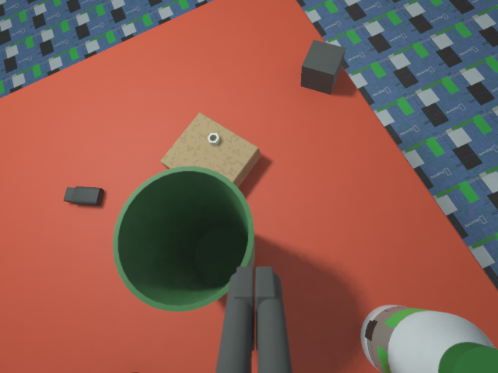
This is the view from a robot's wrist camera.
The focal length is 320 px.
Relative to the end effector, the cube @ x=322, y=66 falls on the right.
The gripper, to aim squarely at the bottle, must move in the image down.
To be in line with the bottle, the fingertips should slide 83 mm right.
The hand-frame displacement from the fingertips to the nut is 42 mm left, 45 mm up and 176 mm forward.
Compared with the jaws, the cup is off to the left.
